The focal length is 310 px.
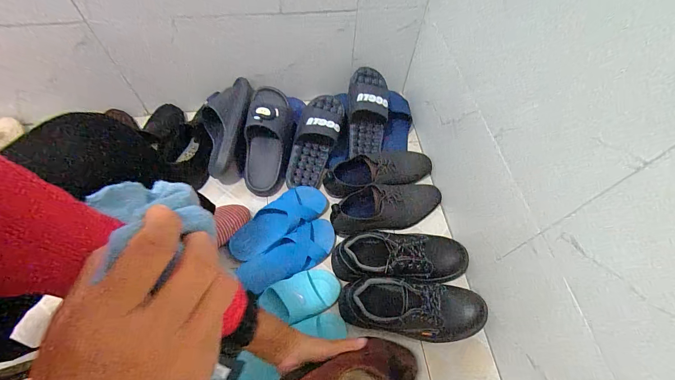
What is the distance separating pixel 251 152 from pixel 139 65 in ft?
1.334

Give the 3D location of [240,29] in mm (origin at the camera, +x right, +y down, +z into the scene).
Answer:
(-253, -419, 815)

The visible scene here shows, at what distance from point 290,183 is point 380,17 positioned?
1.518 ft

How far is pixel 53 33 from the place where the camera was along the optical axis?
758 millimetres

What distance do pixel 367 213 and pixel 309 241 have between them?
15.0cm

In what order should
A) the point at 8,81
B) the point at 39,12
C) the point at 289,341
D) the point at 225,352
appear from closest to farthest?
the point at 225,352, the point at 289,341, the point at 39,12, the point at 8,81

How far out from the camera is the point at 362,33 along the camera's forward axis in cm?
80.9

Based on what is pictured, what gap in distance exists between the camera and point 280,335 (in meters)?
0.422

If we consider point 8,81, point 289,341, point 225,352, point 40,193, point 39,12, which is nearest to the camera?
point 40,193

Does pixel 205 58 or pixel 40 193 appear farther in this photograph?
pixel 205 58

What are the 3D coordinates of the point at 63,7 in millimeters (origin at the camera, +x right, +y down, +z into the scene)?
(-611, -407, 696)

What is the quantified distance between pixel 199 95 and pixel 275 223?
0.564 metres

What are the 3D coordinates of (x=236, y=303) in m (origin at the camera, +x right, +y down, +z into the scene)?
(-0.129, 0.144, 0.397)

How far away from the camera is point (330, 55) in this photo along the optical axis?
883 millimetres

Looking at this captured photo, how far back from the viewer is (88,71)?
2.756 feet

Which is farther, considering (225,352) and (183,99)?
(183,99)

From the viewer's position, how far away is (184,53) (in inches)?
35.42

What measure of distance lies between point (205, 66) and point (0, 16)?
42.7cm

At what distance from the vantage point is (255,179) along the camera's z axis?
794 mm

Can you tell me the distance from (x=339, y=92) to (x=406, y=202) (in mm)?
440

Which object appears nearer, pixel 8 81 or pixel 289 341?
pixel 289 341

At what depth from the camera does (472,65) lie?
2.850 ft

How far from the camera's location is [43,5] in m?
0.689
